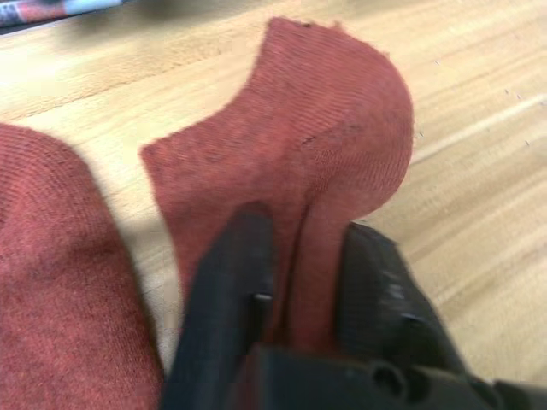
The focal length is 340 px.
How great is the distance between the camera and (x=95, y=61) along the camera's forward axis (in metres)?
0.14

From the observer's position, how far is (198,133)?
0.11m

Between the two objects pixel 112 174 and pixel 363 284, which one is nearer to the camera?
pixel 363 284

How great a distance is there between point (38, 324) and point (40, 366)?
1.0 centimetres

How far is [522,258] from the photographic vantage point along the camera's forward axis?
11.8 cm

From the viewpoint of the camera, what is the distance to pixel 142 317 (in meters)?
0.09

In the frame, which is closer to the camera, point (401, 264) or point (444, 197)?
point (401, 264)

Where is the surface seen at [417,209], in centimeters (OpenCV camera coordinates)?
(5.1, 0.2, 11.9)

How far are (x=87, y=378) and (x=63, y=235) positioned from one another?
0.04 m

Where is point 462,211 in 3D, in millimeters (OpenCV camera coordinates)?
(70, 2, 123)

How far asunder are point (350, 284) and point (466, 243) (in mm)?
67

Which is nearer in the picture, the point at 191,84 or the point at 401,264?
the point at 401,264

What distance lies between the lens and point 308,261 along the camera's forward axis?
0.283ft

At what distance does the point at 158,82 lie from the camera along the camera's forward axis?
0.434 ft

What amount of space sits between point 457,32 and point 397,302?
0.15 meters

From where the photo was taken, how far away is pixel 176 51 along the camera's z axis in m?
0.14

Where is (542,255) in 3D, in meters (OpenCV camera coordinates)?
(0.096, 0.018, 0.118)

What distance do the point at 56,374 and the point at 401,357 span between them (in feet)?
0.26

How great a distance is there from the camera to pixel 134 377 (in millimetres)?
81

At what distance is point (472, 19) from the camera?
0.531 ft

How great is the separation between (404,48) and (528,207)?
84 millimetres
